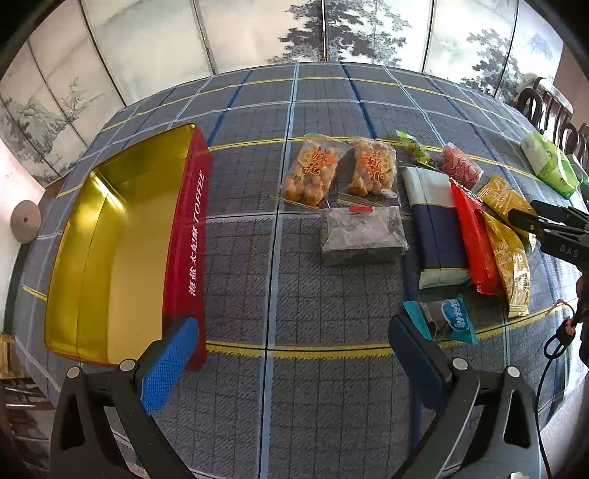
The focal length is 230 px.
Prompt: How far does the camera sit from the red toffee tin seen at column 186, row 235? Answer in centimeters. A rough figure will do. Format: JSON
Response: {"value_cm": 15}

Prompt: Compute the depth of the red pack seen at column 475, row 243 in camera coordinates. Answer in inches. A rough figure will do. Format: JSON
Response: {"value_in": 5}

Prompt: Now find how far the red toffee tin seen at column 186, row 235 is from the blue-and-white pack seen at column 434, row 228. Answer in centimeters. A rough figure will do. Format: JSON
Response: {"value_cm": 19}

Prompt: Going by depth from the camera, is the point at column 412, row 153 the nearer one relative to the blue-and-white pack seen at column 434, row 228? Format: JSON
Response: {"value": false}

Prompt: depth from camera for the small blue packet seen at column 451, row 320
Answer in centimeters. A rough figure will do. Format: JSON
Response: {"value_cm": 11}

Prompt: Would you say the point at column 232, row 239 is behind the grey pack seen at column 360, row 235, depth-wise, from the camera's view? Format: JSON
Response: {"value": true}

